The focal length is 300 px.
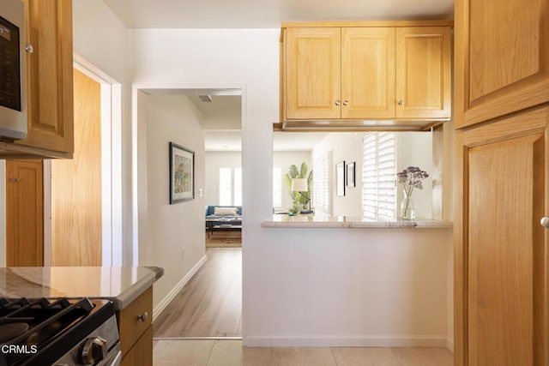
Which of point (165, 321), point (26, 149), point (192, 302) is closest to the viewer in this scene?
point (26, 149)

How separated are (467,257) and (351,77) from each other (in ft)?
4.75

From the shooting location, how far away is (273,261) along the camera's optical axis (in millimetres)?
2367

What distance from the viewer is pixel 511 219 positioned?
36.2 inches

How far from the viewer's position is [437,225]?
227 cm

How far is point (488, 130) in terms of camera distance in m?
1.03

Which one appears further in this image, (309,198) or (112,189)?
(309,198)

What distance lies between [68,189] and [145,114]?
83 cm

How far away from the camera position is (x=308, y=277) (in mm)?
2367

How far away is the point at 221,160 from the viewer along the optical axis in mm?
10094

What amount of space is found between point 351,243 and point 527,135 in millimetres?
1623

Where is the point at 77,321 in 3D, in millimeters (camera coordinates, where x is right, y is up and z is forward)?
(-530, -372, 812)

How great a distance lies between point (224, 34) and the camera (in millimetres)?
2373

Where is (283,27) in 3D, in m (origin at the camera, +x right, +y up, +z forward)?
(0.06, 1.10, 2.14)

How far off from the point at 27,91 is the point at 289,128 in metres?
1.80

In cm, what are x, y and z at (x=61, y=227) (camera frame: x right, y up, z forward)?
(-164, -34, 232)

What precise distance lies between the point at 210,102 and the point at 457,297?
360cm

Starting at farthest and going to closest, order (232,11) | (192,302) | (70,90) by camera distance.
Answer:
(192,302), (232,11), (70,90)

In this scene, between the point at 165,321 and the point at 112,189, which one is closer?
the point at 112,189

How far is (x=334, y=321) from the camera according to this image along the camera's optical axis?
7.73 ft

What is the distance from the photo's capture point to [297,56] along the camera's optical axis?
2.14 m

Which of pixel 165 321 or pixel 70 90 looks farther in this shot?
pixel 165 321

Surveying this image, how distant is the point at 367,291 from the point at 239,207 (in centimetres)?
649
